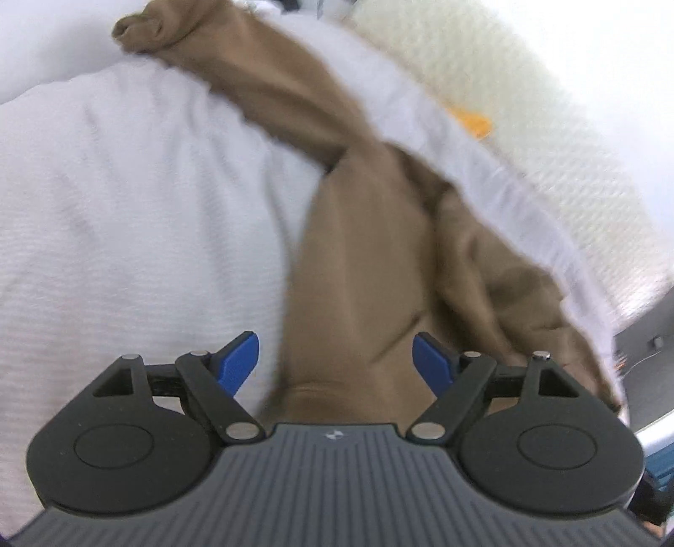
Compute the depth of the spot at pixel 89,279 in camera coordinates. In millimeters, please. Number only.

169

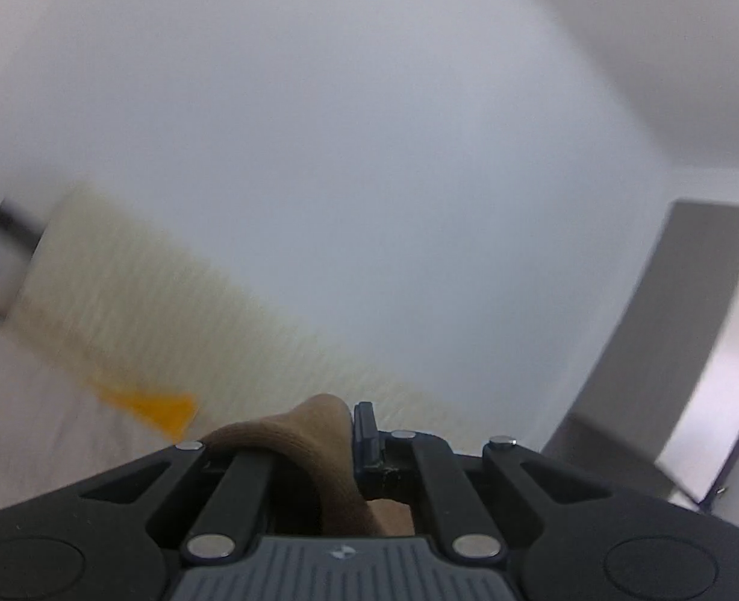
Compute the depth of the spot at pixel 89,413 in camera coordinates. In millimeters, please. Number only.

950

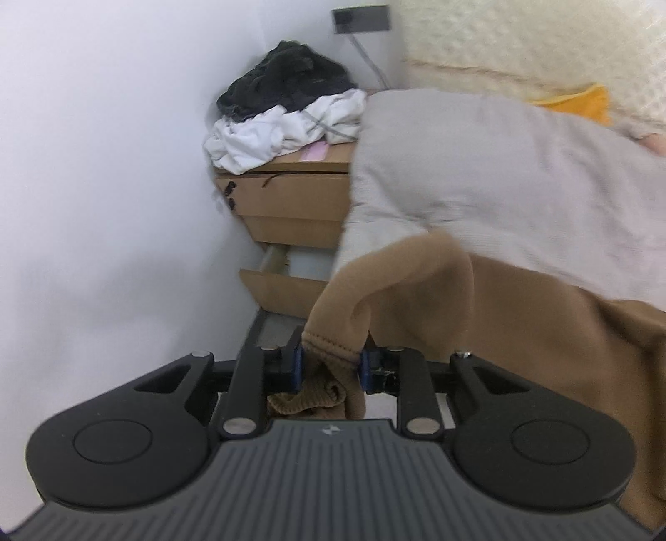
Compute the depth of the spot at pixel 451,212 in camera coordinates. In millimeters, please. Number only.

535

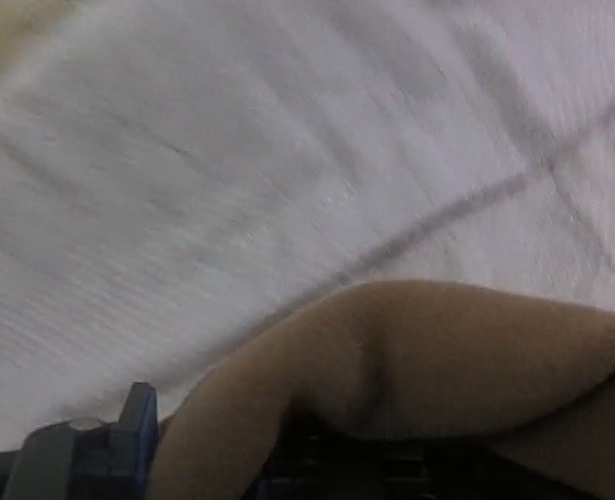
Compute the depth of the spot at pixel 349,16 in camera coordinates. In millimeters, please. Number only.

345

